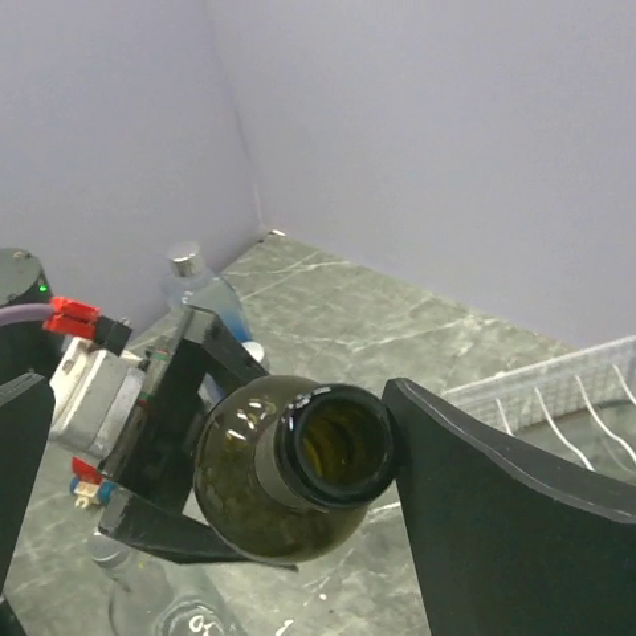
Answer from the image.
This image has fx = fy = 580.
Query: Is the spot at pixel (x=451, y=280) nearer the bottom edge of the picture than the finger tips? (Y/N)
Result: N
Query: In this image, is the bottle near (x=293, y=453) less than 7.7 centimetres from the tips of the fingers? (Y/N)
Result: Y
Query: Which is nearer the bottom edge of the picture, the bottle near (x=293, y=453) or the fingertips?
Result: the bottle near (x=293, y=453)
